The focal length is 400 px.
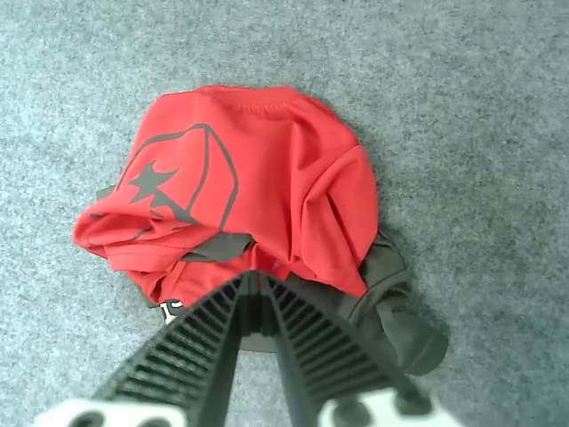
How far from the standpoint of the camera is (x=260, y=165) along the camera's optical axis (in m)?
0.238

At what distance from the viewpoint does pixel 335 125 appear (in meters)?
0.273

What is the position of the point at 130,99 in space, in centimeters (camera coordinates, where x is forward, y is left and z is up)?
(32.8, 12.5, 9.3)

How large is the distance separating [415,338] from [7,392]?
12.30 inches

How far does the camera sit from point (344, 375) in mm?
83

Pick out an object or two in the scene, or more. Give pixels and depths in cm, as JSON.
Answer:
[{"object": "olive shirt", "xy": [391, 311], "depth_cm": 26.1}, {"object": "red shirt", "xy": [259, 178], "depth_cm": 23.5}]

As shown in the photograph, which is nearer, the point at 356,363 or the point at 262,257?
the point at 356,363

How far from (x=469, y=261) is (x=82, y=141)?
0.313 m

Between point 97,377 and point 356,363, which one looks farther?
point 97,377

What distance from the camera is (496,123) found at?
0.293 m

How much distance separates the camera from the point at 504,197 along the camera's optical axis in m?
0.287

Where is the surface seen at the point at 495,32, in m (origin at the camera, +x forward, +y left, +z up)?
(0.300, -0.158, 0.135)

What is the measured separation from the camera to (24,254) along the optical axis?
324 mm

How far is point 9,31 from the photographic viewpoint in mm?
347

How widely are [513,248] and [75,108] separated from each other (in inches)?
13.94

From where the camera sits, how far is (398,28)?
1.011 feet

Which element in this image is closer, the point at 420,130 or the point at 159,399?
the point at 159,399

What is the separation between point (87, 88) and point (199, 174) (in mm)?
171
